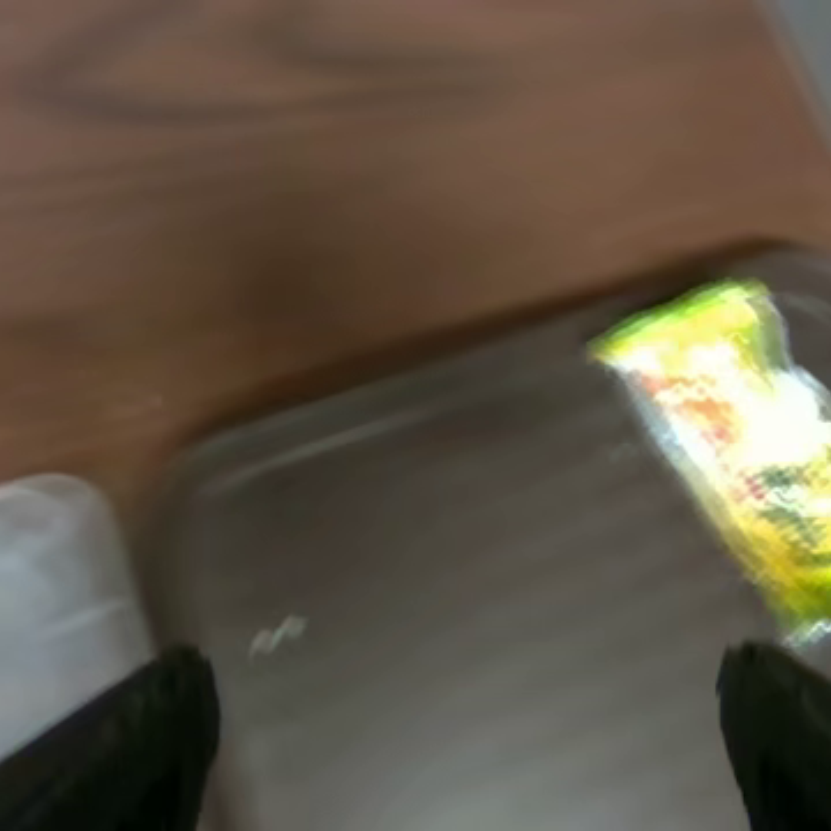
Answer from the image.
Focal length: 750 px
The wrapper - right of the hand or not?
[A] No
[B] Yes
B
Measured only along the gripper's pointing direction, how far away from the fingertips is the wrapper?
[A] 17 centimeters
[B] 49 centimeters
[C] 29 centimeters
A
